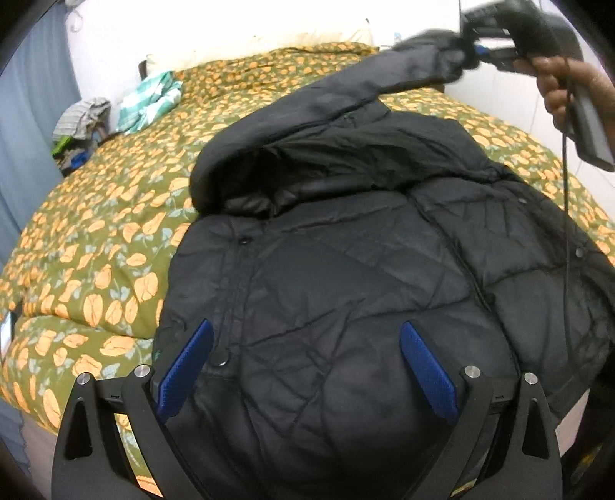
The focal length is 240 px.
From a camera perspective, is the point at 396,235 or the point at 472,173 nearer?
the point at 396,235

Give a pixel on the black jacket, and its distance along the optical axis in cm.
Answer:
(346, 277), 15.5 cm

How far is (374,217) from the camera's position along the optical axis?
0.674ft

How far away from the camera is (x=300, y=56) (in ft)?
3.31

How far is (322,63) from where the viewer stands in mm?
955

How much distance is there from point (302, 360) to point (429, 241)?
134 mm

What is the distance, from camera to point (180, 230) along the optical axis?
10.05 inches

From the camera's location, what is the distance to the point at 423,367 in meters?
0.08

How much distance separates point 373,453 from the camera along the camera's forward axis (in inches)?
3.06

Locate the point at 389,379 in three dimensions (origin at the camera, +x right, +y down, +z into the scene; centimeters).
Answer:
(4.1, 6.2, 10.0)

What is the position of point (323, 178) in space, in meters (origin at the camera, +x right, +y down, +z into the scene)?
(0.018, -0.077, 0.232)

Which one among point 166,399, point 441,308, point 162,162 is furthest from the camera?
point 162,162

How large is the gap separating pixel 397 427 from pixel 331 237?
145mm

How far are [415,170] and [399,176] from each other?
0.092 ft

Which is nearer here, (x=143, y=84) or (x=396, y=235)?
(x=396, y=235)

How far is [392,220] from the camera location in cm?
19.9

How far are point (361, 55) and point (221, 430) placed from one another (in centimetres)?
168.3

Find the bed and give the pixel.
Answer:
(95, 239)

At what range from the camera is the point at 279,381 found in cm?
11.4
